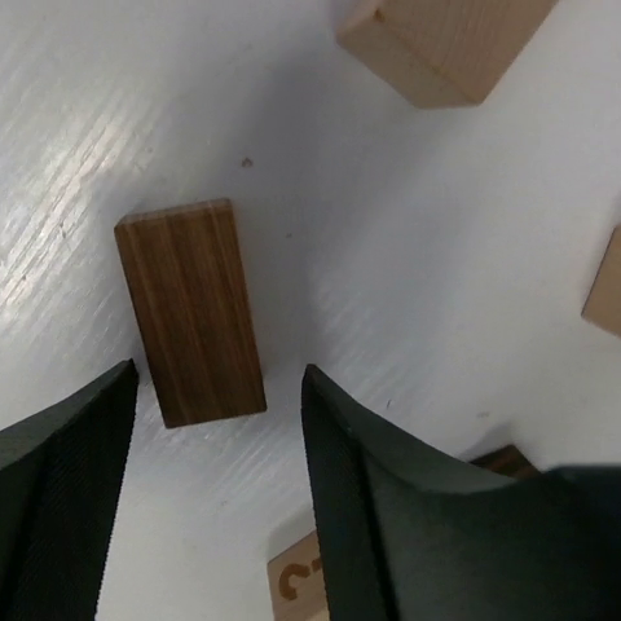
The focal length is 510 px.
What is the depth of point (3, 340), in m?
0.147
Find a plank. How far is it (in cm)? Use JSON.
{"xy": [619, 304], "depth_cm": 14.2}
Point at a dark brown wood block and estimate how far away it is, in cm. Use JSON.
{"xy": [179, 252], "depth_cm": 12.7}
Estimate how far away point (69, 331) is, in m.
0.147
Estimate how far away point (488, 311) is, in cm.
15.3
